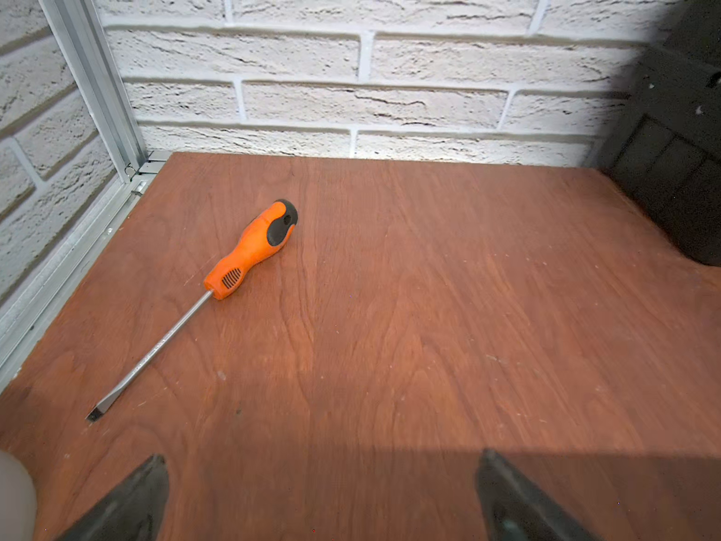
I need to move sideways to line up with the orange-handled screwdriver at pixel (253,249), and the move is 0.057 meters left.
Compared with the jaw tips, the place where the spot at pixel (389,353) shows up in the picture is higher.
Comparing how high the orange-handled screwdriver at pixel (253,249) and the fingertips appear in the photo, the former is higher.
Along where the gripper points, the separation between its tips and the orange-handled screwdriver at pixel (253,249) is 0.171 meters.
